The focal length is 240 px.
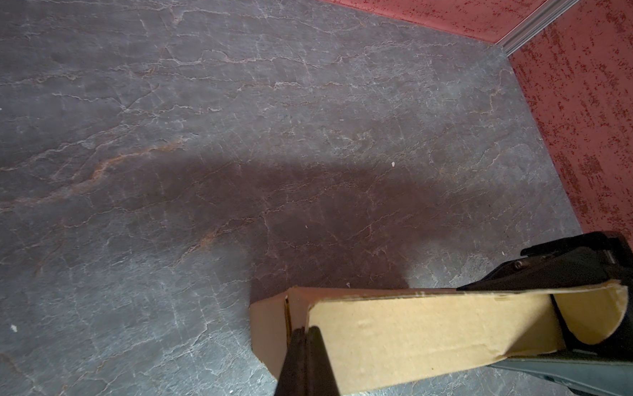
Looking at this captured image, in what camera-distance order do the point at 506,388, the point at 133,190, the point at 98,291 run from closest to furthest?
the point at 98,291 < the point at 133,190 < the point at 506,388

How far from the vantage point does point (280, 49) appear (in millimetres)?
347

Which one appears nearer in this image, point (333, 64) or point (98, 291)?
point (98, 291)

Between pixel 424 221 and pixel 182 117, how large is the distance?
0.34 m

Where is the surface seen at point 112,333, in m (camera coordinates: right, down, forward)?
(-0.168, 0.104, 0.188)

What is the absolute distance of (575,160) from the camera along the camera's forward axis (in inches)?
22.75

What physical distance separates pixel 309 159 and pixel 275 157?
0.146ft

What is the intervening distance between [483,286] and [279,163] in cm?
22.5

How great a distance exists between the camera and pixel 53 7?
243 millimetres

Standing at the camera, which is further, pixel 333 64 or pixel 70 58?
pixel 333 64

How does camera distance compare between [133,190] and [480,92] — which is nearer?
[133,190]

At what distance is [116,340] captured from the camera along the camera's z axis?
188 mm

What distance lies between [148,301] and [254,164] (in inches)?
6.38

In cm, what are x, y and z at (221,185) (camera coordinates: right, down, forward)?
(-10.4, -1.3, 25.9)

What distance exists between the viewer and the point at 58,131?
0.701 ft

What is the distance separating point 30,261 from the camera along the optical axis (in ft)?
0.59

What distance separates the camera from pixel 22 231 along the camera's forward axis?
185 mm

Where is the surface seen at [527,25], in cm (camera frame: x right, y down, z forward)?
(51.0, -39.0, 61.7)

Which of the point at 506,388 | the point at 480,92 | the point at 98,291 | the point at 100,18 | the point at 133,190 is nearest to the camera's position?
the point at 98,291

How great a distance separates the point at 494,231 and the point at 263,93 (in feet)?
1.37

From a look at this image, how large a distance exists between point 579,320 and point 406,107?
33.6 cm

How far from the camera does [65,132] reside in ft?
0.71

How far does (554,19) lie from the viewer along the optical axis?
591 millimetres
